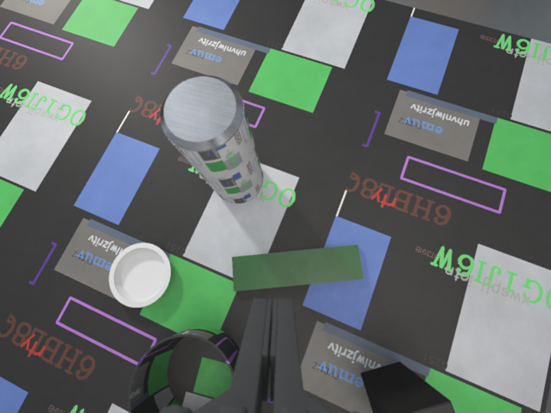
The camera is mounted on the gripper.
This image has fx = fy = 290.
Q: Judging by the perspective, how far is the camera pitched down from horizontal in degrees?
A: around 76 deg
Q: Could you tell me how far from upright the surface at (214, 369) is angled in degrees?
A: around 90 deg
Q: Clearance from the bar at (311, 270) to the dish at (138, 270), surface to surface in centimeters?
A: around 5.9 cm
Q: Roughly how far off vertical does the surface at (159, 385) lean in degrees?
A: around 7 deg
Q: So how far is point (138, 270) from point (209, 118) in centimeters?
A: around 18.8 cm
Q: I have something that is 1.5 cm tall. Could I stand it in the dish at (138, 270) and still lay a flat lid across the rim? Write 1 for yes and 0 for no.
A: 0
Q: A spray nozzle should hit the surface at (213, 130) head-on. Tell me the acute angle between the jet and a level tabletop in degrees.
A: around 90 deg
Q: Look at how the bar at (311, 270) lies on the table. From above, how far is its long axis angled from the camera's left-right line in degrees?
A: around 5 deg
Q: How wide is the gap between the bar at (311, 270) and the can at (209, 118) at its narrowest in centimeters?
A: around 5.3 cm
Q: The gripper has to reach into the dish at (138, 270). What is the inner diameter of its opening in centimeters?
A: around 5.1 cm
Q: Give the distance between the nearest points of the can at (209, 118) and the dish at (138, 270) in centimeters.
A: around 7.7 cm
